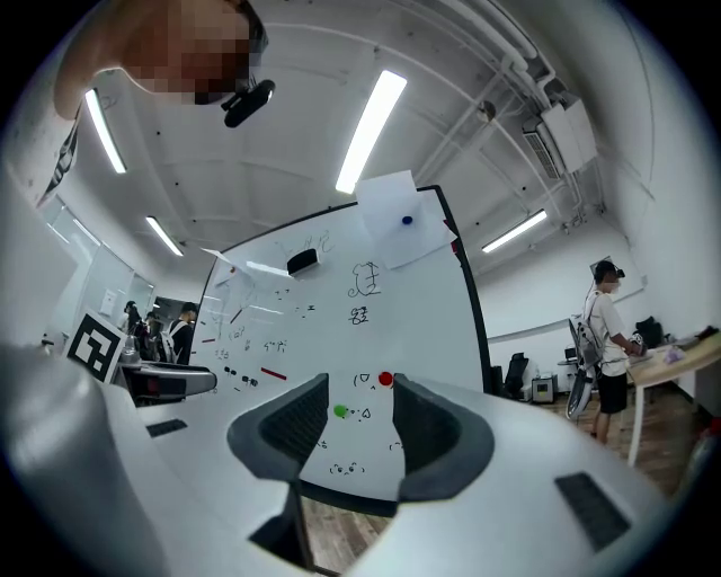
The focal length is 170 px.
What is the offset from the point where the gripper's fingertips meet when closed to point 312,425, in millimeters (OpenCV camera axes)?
(-19, 20, -30)

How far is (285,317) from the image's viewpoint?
49.2 centimetres

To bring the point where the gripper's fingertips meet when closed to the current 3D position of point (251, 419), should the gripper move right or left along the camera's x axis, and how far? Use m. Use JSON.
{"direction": "left", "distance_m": 0.033}

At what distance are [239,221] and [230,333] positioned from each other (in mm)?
3613

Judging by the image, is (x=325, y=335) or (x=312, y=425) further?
(x=325, y=335)

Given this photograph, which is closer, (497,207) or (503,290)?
(497,207)

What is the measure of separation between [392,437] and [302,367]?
0.27 metres

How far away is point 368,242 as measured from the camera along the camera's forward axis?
499 mm

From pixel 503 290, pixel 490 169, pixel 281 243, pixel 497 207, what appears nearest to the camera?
pixel 281 243

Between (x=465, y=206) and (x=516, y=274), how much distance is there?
2.19 metres

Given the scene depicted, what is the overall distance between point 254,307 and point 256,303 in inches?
0.60

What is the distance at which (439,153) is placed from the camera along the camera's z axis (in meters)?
1.68

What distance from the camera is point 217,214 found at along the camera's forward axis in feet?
9.13

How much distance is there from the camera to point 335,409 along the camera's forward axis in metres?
0.35

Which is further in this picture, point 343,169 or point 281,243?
point 343,169

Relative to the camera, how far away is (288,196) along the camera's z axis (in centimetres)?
263.4

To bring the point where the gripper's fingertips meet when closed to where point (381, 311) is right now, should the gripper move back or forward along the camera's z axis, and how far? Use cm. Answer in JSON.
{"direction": "forward", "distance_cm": 29.9}

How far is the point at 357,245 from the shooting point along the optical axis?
50.8cm

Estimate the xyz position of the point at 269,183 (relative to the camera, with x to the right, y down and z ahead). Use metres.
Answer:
(-1.504, -1.791, 2.367)

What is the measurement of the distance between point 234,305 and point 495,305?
486.1 centimetres

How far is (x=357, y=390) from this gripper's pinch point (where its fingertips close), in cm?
29.8

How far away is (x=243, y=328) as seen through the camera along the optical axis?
0.54m

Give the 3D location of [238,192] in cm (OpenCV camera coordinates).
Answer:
(-219.0, -177.0, 242.3)

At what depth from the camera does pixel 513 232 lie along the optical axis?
2.13m

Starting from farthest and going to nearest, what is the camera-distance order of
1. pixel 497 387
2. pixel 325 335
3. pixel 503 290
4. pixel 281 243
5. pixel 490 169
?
pixel 503 290, pixel 490 169, pixel 281 243, pixel 325 335, pixel 497 387

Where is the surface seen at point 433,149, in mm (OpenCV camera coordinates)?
(940, -1813, 1714)

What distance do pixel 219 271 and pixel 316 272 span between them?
664 millimetres
